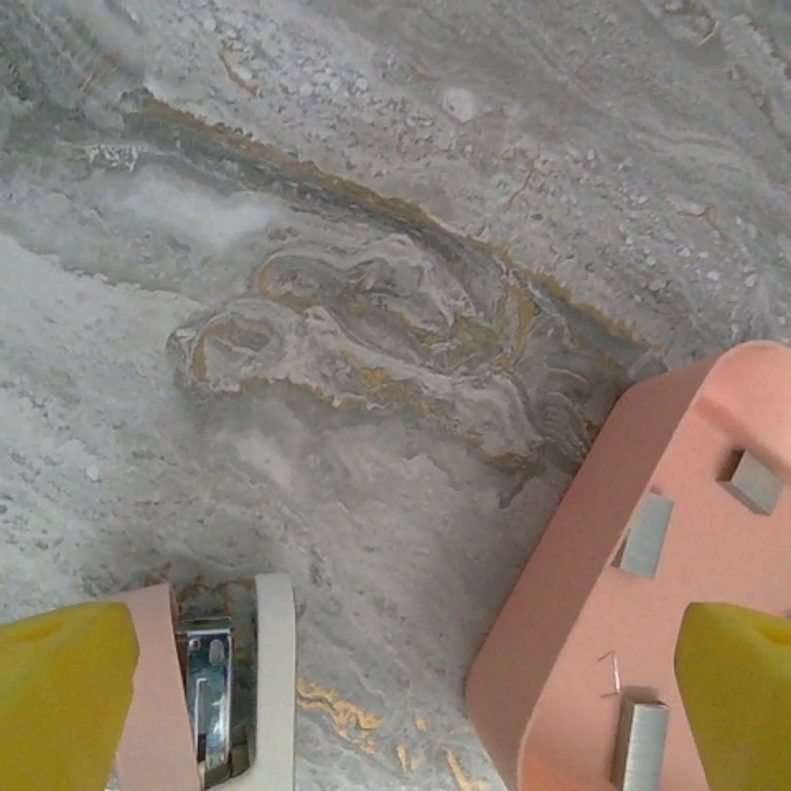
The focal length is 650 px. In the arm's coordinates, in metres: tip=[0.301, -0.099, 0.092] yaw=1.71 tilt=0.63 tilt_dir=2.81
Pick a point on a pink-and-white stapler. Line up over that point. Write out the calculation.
Pink-and-white stapler: at (216, 692)
Where the gripper would land: (310, 563)
Gap right in the picture ≈ -0.023 m
Gap up in the picture ≈ -0.023 m
Picture right, in the arm's axes = (cos(yaw), sin(yaw)) = (cos(1.71), sin(1.71)) = (-0.139, 0.990)
Picture up, in the arm's axes = (-sin(yaw), cos(yaw)) = (-0.990, -0.139)
Move = gap right × picture right + gap up × picture up = -0.023 × (-0.139, 0.990) + (-0.023) × (-0.990, -0.139) = (0.026, -0.020) m
Goal = tip + move = (0.301, -0.099) + (0.026, -0.020) = (0.327, -0.119) m
Distance to move = √(0.026² + (-0.020)²) = 0.033 m
Lined up already (within 0.02 m)? 0.033 ≥ 0.02, so no
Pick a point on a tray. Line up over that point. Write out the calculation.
Tray: at (571, 627)
Where the gripper would land: (310, 563)
Gap right in the picture ≈ 0.049 m
Gap up in the picture ≈ -0.009 m
Picture right, in the arm's axes = (cos(yaw), sin(yaw)) = (cos(1.71), sin(1.71)) = (-0.139, 0.990)
Picture up, in the arm's axes = (-sin(yaw), cos(yaw)) = (-0.990, -0.139)
Move = gap right × picture right + gap up × picture up = 0.049 × (-0.139, 0.990) + (-0.009) × (-0.990, -0.139) = (0.002, 0.050) m
Goal = tip + move = (0.301, -0.099) + (0.002, 0.050) = (0.303, -0.049) m
Distance to move = √(0.002² + 0.050²) = 0.050 m
Lined up already (within 0.02 m)? 0.050 ≥ 0.02, so no
